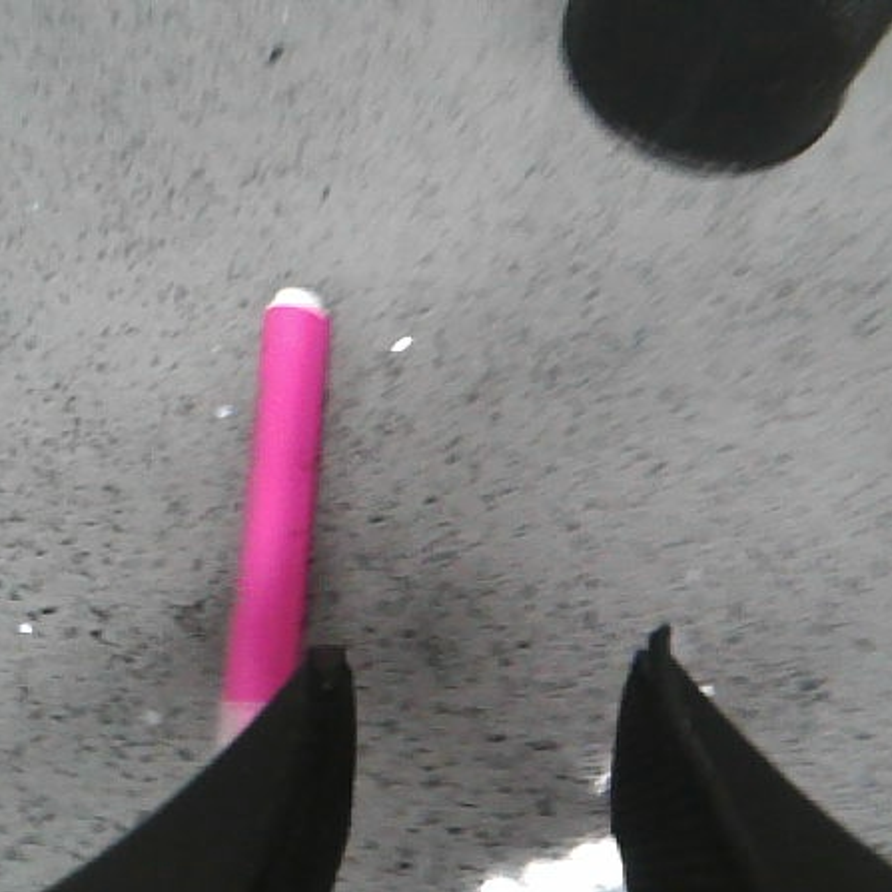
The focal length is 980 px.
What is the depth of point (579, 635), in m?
0.235
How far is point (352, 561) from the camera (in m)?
0.236
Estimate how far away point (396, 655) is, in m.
0.231
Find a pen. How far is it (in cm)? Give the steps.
Position in the image: (274, 523)
Edges: (244, 516), (313, 523)
Apparent size = √((313 − 244)² + (523 − 516)²) = 69 px
Actual size ≈ 1.6 cm
Distance = focal length × actual size / apparent size = 980 × 1.6 / 69 = 22.7 cm
